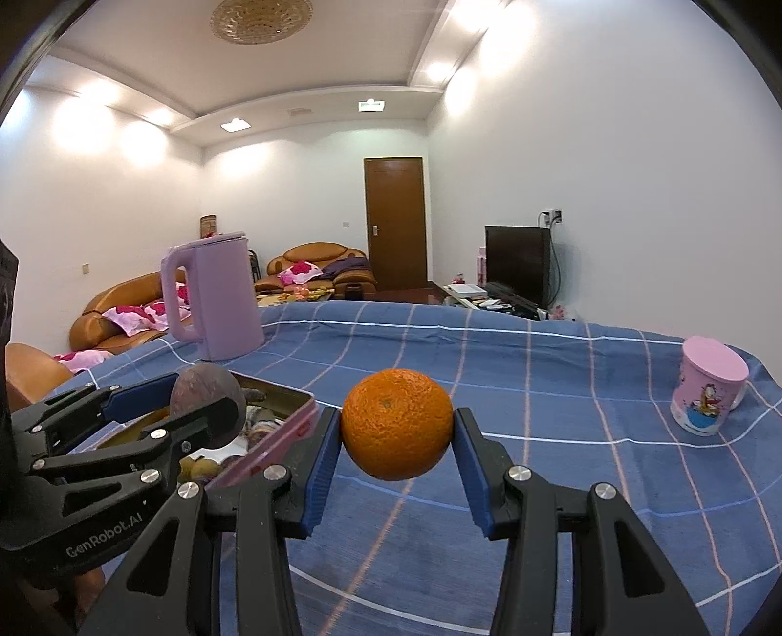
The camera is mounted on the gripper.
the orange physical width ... 4 centimetres
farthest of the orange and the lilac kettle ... the lilac kettle
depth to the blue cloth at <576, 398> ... 30 centimetres
